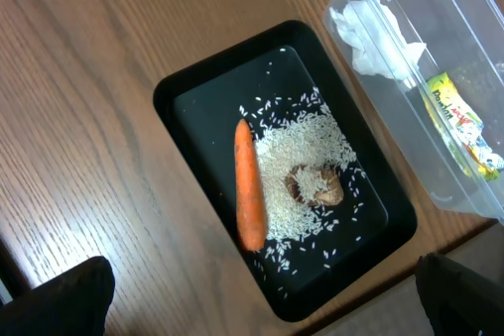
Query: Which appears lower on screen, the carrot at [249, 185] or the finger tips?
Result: the finger tips
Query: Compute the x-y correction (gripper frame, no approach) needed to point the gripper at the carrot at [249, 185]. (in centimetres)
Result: left 1.7 cm; down 9.9 cm
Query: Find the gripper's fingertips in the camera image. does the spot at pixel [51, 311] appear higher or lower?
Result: lower
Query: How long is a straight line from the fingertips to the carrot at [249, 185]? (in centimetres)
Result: 23.7 cm
